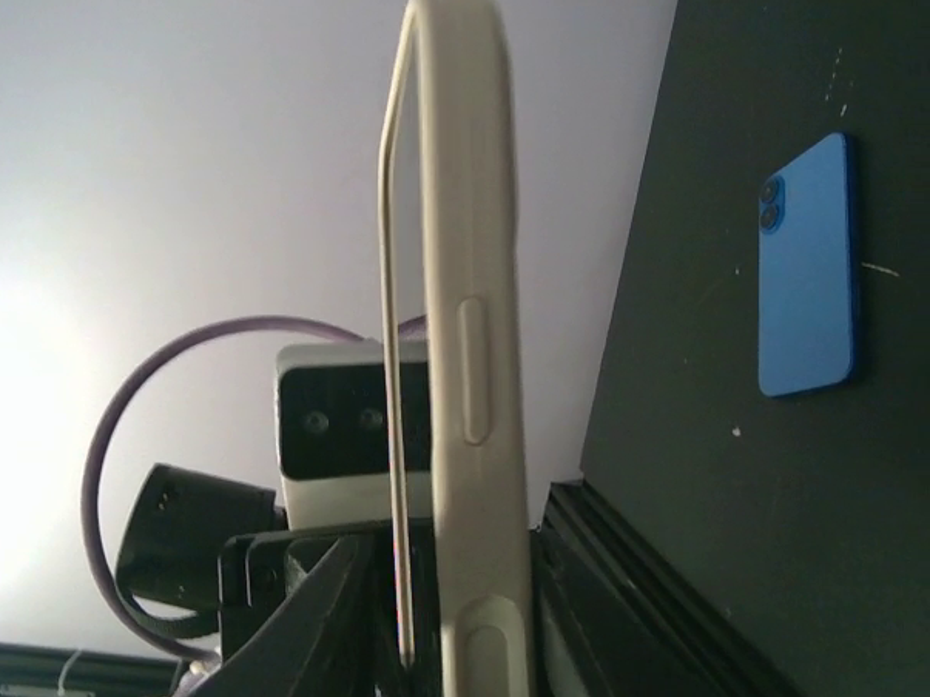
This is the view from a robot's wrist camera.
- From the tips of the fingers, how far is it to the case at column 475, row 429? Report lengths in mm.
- Looks like 40 millimetres.
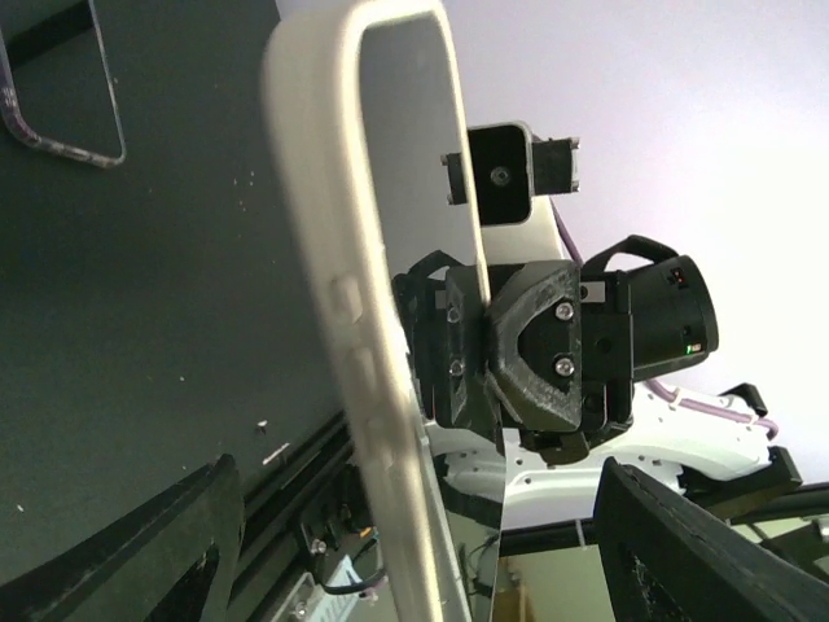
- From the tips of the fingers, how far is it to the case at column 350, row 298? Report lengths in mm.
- Looks like 40 millimetres.
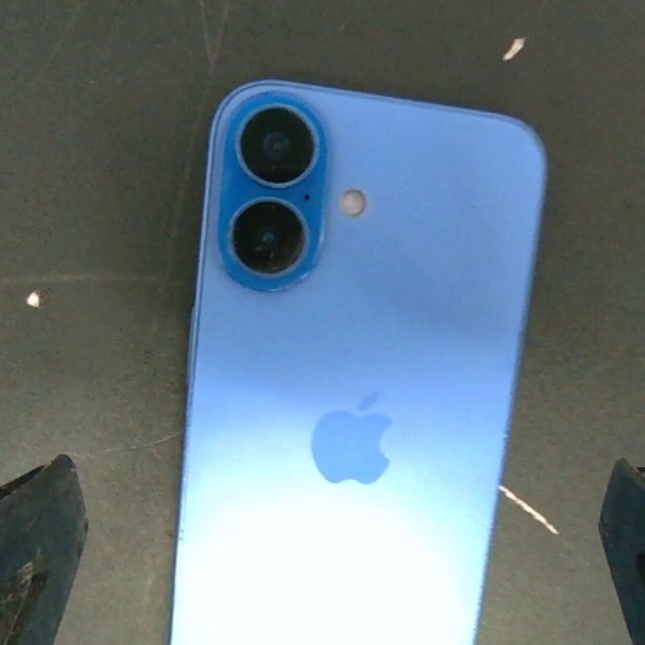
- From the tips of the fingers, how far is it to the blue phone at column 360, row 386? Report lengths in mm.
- Looks like 31 millimetres.
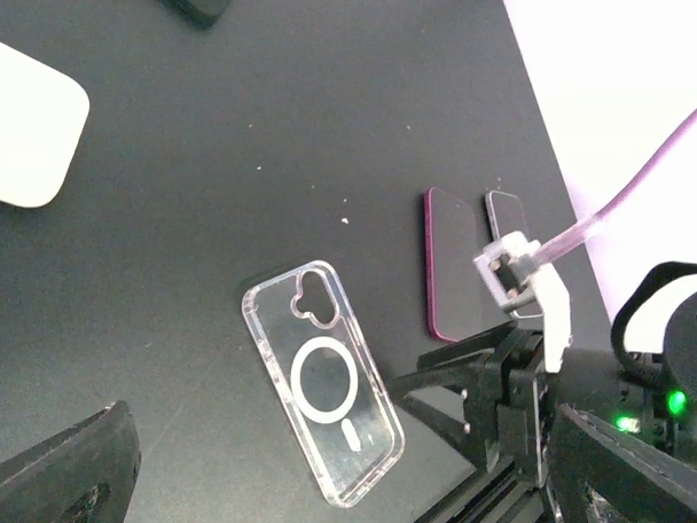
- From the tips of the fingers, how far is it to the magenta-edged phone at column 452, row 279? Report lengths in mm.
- Looks like 349 millimetres.
